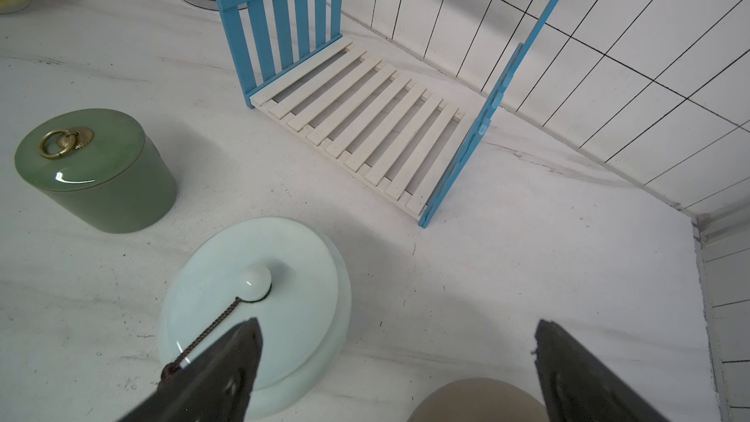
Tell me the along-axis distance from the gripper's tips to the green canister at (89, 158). 14.6 centimetres
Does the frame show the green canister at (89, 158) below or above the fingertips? above
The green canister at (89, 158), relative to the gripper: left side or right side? left
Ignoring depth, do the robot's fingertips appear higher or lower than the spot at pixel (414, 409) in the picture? higher
